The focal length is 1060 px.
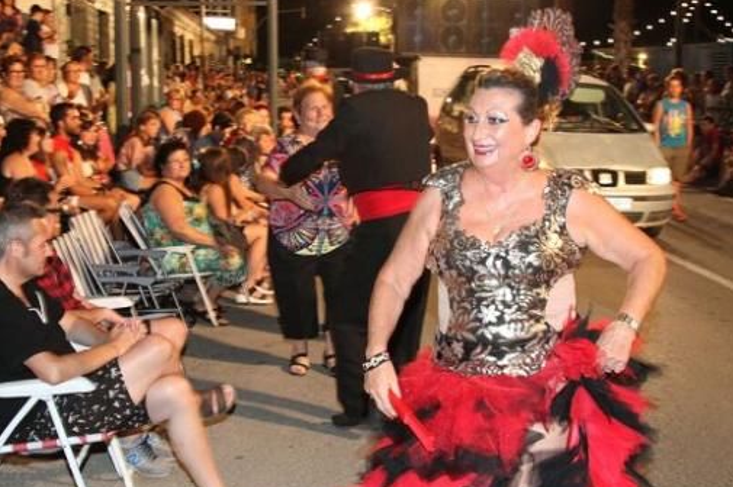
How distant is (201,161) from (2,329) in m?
5.36

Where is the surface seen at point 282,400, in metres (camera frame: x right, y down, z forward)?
(-0.53, 0.98, 6.60)

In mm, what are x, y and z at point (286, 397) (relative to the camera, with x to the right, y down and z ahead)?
(-503, 970, 6655)

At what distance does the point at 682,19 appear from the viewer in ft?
91.9

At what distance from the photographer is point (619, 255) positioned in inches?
139

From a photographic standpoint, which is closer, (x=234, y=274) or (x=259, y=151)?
(x=234, y=274)

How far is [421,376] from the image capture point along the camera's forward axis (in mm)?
3678

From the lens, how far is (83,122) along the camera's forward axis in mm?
10508

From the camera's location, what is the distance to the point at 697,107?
26081 millimetres

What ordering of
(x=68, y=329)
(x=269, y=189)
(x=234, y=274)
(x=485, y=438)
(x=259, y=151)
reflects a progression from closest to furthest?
(x=485, y=438)
(x=68, y=329)
(x=269, y=189)
(x=234, y=274)
(x=259, y=151)

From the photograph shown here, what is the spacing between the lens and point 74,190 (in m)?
9.15

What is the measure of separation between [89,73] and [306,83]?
779 centimetres

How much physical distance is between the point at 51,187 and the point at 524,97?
13.3 ft

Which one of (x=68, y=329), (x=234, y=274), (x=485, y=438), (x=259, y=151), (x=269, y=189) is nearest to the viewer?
(x=485, y=438)

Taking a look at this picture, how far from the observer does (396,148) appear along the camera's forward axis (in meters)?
5.77

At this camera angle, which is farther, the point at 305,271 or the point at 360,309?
the point at 305,271

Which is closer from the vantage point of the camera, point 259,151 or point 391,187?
point 391,187

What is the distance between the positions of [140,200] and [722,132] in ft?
48.9

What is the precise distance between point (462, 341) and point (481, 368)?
0.11 metres

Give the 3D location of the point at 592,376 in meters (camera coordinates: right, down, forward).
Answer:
(0.72, 0.43, 3.46)

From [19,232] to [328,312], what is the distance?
7.64ft

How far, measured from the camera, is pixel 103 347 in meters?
4.45

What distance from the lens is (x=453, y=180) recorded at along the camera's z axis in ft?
12.2
